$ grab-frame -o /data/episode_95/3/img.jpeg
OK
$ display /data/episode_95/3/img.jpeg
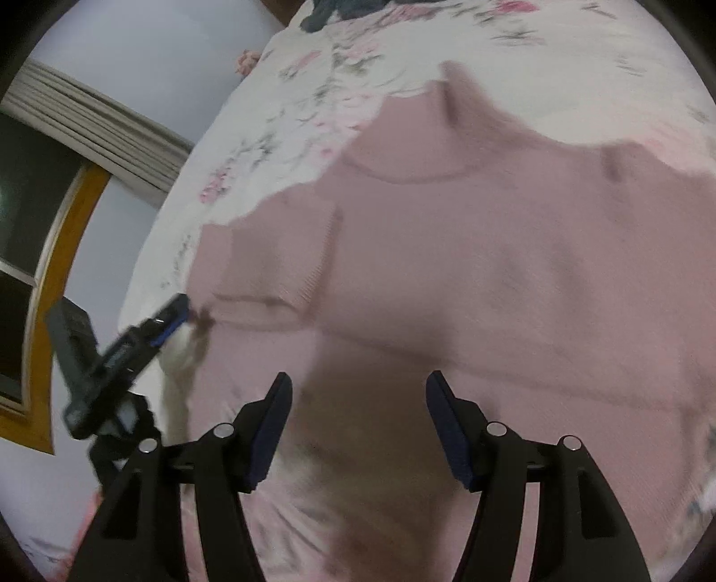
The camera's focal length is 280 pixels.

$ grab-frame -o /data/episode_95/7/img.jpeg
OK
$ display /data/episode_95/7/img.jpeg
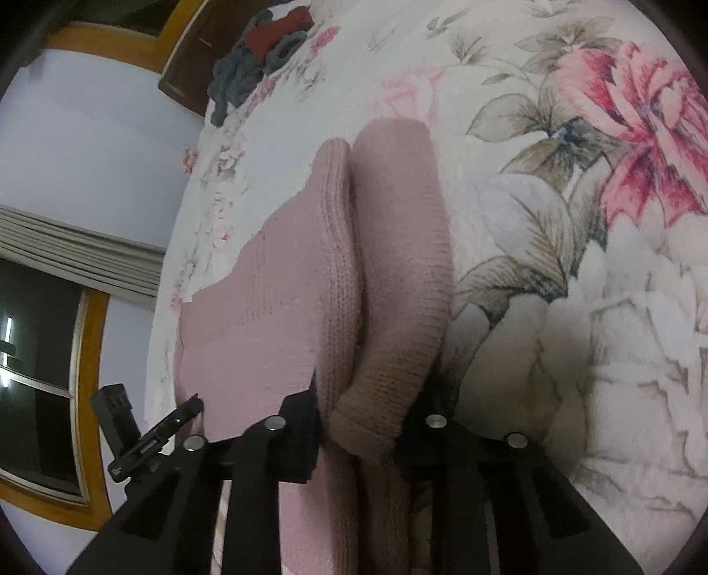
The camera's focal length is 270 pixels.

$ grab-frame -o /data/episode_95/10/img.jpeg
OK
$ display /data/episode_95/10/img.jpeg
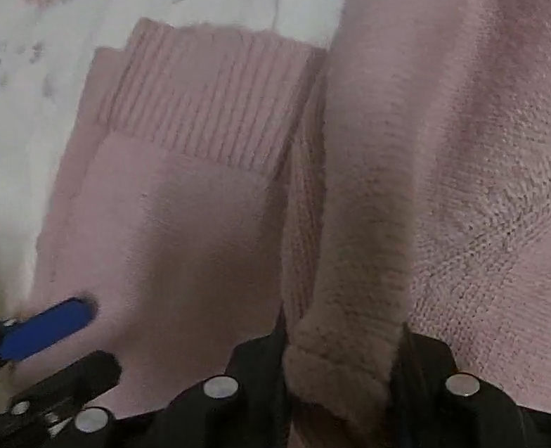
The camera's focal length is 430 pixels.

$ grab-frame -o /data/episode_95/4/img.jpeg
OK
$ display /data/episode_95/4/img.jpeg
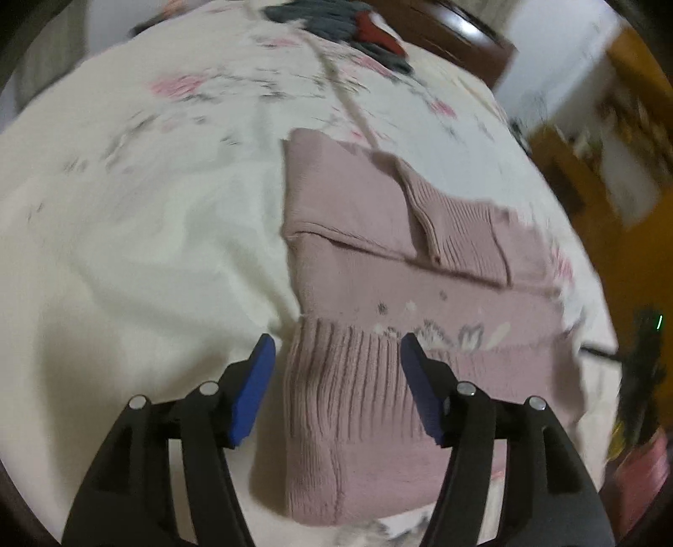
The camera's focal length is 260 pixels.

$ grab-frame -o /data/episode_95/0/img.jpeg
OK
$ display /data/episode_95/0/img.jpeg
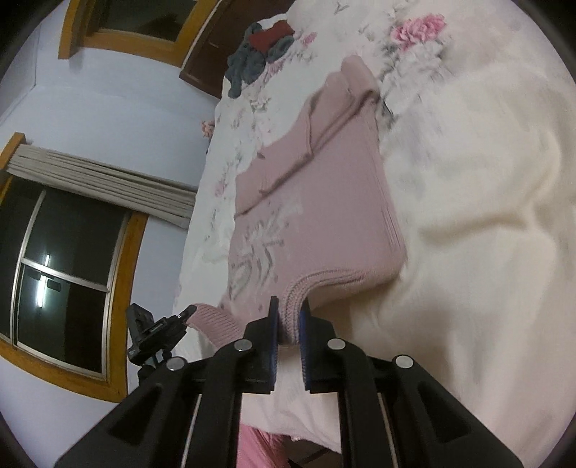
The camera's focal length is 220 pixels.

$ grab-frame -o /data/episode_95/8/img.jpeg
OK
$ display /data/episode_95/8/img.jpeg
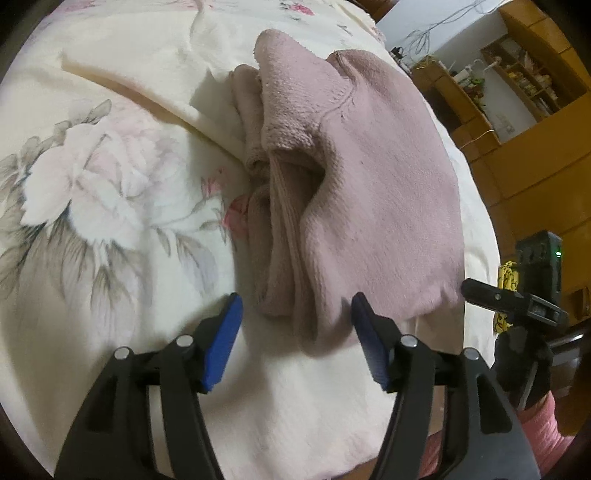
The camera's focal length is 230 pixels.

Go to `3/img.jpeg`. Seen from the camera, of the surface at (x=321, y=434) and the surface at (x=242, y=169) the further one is the surface at (x=242, y=169).
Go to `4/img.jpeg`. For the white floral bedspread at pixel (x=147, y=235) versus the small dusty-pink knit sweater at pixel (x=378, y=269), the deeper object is the small dusty-pink knit sweater.
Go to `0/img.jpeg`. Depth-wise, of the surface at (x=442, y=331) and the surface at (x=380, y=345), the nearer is the surface at (x=442, y=331).
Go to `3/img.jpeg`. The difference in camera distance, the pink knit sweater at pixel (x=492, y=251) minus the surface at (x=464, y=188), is -0.025 m.
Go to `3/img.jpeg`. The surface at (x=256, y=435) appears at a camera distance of 0.076 m.
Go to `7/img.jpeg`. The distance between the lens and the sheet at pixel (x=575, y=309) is 0.064 m.
